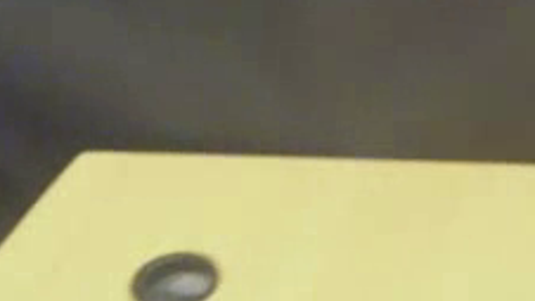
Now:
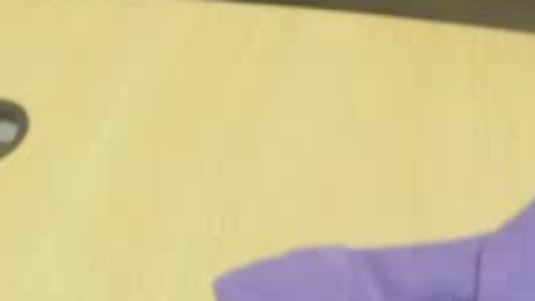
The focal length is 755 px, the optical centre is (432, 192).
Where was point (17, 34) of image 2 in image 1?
[196, 190]
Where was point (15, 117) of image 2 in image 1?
[203, 268]
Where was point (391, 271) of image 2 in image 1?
out of view
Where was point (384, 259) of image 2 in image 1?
out of view
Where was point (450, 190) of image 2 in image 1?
out of view
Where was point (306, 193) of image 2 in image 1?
out of view
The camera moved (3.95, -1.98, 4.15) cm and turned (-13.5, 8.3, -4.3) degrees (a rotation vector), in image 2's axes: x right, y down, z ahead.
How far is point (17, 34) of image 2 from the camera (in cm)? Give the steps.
Same point in image 1: (196, 190)
Lens distortion: too large to triangulate
Depth by eye ≈ 48.3 cm
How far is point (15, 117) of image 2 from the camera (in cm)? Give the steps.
Same point in image 1: (203, 268)
Lens distortion: too large to triangulate
Depth by eye ≈ 41.8 cm
